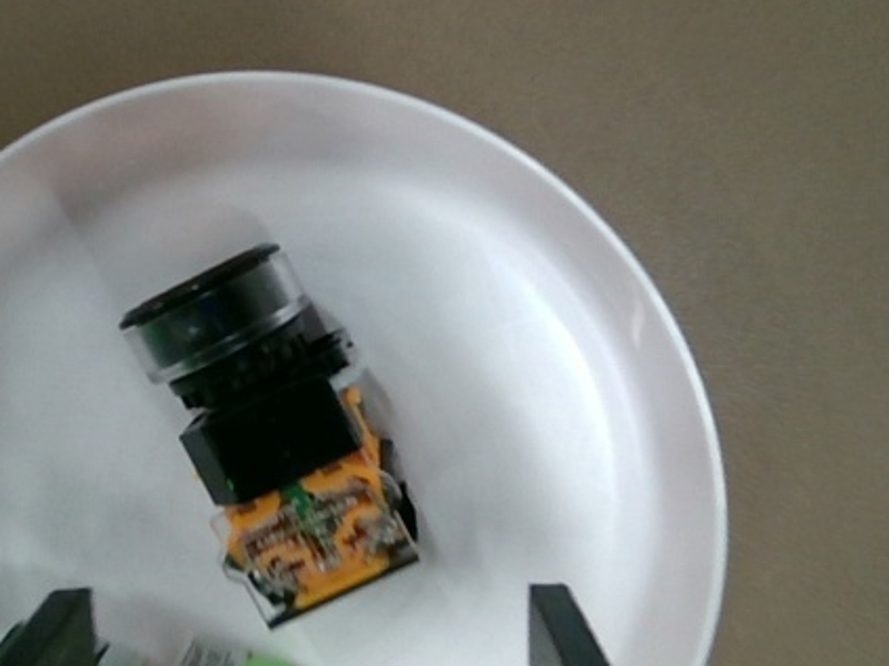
Going by the hand-eye camera, the hand must shift toward the switch up.
To line the gripper up with the plate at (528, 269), it should move 45 mm to the right and 68 mm up.
Counting only the direction the gripper points, the plate is ahead of the jaw tips by 11 mm.
Measured sideways from the fingers, the position of the switch is 6 mm to the left.
